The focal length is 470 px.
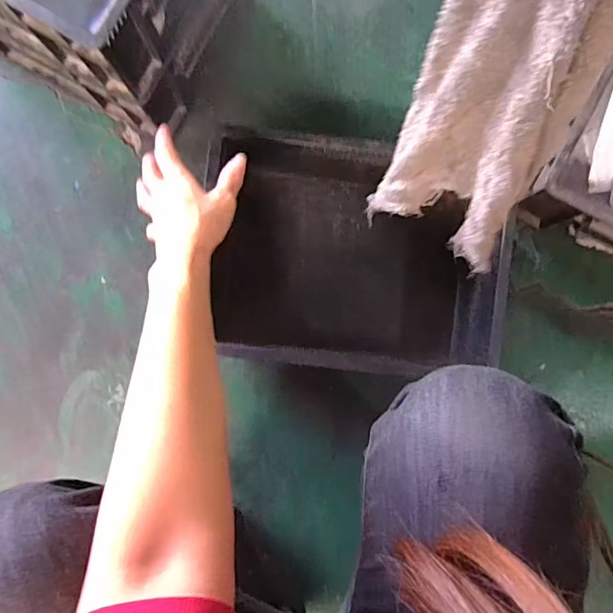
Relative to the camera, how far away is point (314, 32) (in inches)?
25.13

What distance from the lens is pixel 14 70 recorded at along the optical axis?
628 millimetres

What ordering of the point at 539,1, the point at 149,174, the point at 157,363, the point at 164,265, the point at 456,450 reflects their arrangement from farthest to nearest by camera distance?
the point at 149,174 → the point at 164,265 → the point at 157,363 → the point at 456,450 → the point at 539,1

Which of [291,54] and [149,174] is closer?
[149,174]

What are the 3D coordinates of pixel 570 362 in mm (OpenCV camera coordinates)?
(355, 76, 626)

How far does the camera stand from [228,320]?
59.8 centimetres

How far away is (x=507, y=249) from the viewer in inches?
20.04

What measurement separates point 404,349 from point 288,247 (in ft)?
0.672

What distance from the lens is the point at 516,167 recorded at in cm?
28.0

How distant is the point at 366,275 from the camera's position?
0.626m

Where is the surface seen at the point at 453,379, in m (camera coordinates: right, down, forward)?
(0.093, 0.047, 0.297)

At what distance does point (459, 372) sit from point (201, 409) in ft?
0.561

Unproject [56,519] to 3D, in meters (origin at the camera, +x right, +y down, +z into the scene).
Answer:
(-0.144, 0.123, 0.269)

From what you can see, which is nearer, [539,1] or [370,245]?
[539,1]

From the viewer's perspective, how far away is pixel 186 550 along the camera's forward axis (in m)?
0.256

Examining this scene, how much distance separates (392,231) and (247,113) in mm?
250

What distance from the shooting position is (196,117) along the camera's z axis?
24.82 inches

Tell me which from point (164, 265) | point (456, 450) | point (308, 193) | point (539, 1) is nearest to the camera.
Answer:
point (539, 1)

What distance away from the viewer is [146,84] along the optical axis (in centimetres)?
51.0

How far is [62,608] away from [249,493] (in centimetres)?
37.4

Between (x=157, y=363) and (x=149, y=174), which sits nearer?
(x=157, y=363)

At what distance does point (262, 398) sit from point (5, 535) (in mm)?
384

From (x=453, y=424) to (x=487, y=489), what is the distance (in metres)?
0.038
